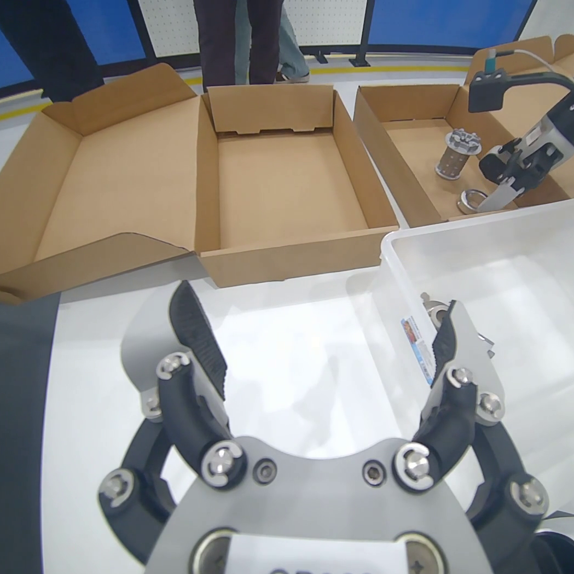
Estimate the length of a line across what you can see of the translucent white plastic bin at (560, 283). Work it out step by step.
Physical size ~ 26.0 cm
Opposite edges: (503, 213), (552, 466)
Size in pixels = sqrt((552 - 503)**2 + (466 - 213)**2) = 258 px
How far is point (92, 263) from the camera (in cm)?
23.9
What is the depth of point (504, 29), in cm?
168.9
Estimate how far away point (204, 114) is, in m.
0.388
